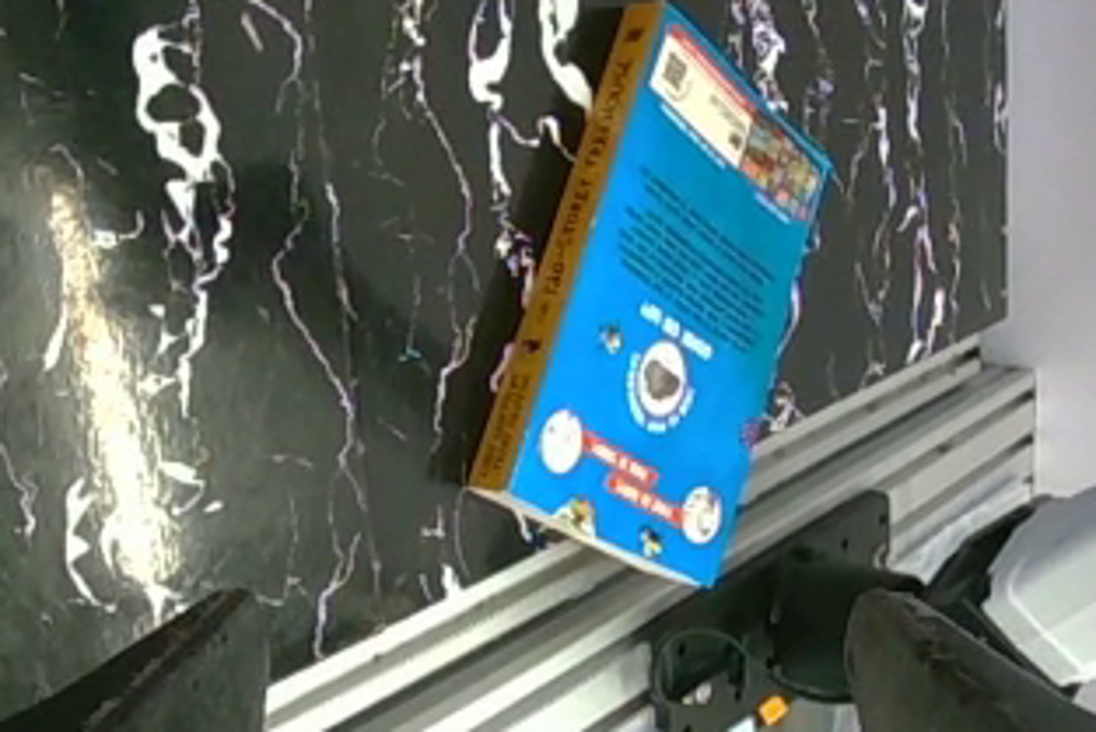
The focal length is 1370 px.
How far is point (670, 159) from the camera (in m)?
0.526
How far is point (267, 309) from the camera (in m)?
0.416
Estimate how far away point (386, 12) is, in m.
0.438
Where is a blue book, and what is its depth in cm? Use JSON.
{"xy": [639, 373], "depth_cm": 52.6}
